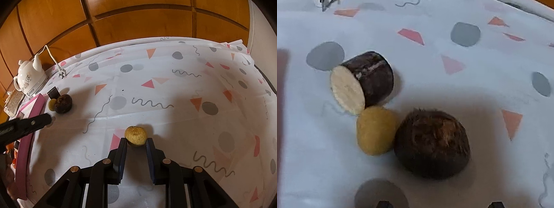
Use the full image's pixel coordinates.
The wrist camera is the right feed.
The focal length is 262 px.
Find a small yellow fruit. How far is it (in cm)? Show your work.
Position in the image: (376, 130)
Edges: (368, 155), (382, 106)
Size in the image = √((382 − 368)² + (155 − 106)²) = 51 px
Real size ≈ 2.9 cm
Depth = focal length × real size / size in the image = 262 × 2.9 / 51 = 14.9 cm
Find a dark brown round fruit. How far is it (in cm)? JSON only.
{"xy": [432, 143], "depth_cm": 15.0}
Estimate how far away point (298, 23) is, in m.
0.189
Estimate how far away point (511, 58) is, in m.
0.271
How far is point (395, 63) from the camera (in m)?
0.206
